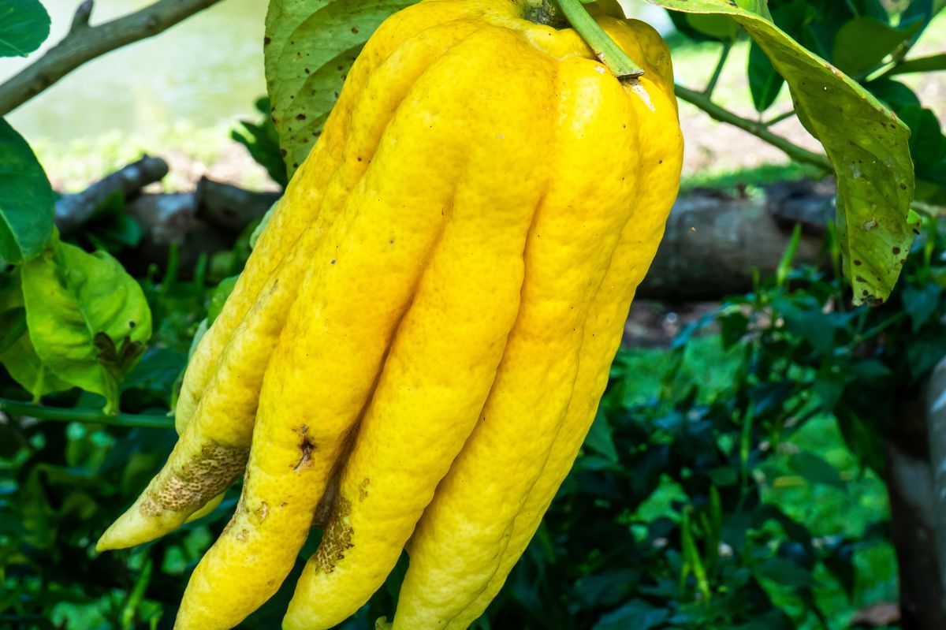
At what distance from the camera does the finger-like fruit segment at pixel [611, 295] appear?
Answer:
Roughly 0.413 meters.
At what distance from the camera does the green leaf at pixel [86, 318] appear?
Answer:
Roughly 0.510 meters.
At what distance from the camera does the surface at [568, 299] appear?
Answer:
Roughly 0.395 meters.
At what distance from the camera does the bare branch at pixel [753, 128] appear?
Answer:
Roughly 0.562 meters.
